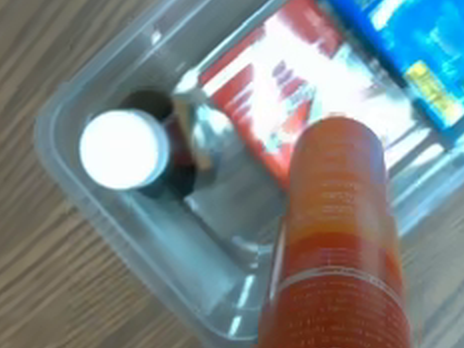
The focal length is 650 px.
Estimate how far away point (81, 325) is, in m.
0.365
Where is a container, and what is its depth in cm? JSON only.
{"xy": [195, 241], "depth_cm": 35.6}
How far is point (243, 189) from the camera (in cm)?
35.9
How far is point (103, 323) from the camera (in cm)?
36.5
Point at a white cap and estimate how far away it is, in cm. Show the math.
Location: (125, 149)
Edge pixels: (81, 150), (169, 150)
Apparent size = 169 - 81 = 88 px
Physical size ≈ 3.2 cm
Depth = focal length · physical size / apparent size = 650 · 3.2 / 88 = 23.6 cm
